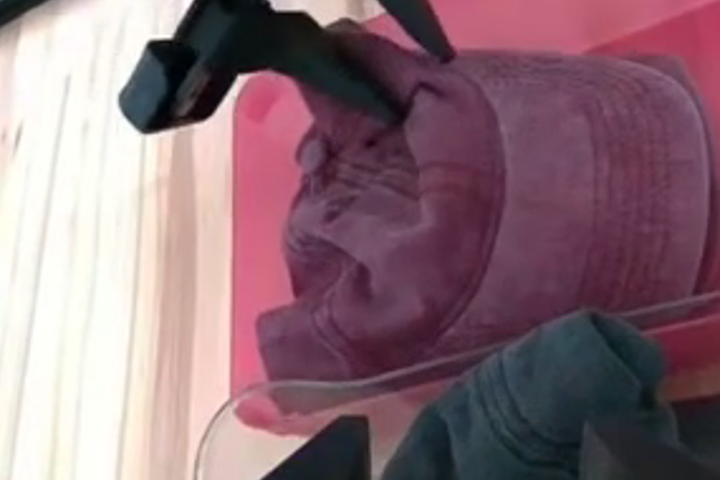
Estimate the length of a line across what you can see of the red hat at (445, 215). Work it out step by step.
Actual size: about 17.2 cm
Opposite edges: (290, 201), (715, 241)
Apparent size = sqrt((715 - 290)^2 + (241 - 201)^2) = 427 px
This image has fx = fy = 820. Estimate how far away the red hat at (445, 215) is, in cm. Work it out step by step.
Distance = focal length * actual size / apparent size = 820 * 17.2 / 427 = 33.0 cm
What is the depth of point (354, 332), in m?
0.320
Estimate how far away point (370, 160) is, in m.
0.332
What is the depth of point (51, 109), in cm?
62.8
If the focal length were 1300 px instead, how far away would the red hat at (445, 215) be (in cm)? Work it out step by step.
Distance = focal length * actual size / apparent size = 1300 * 17.2 / 427 = 52.4 cm
